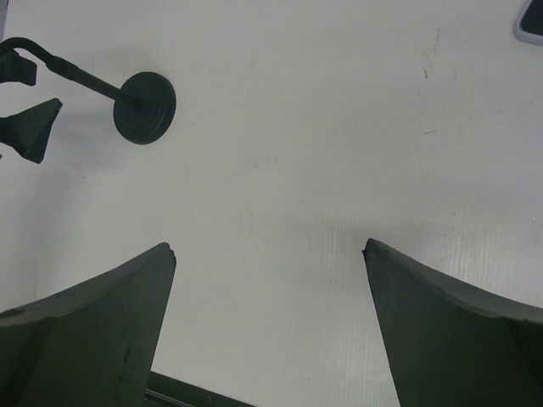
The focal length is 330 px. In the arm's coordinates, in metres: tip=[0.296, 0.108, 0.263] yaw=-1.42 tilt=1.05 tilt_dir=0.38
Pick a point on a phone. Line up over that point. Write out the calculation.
Phone: at (529, 23)
Going straight down, the gripper lands at: (352, 247)
Gap right in the image ≈ 0.182 m
Gap up in the image ≈ 0.219 m
Image right, in the arm's axes = (cos(yaw), sin(yaw)) = (cos(-1.42), sin(-1.42)) = (0.150, -0.989)
Image up, in the arm's axes = (-sin(yaw), cos(yaw)) = (0.989, 0.150)
Move = gap right × image right + gap up × image up = 0.182 × (0.150, -0.989) + 0.219 × (0.989, 0.150) = (0.244, -0.147) m
Target = tip + move = (0.296, 0.108) + (0.244, -0.147) = (0.540, -0.039) m
Distance to move = √(0.244² + (-0.147)²) = 0.285 m
Lined up before the move (within 0.02 m)? 0.285 ≥ 0.02, so no
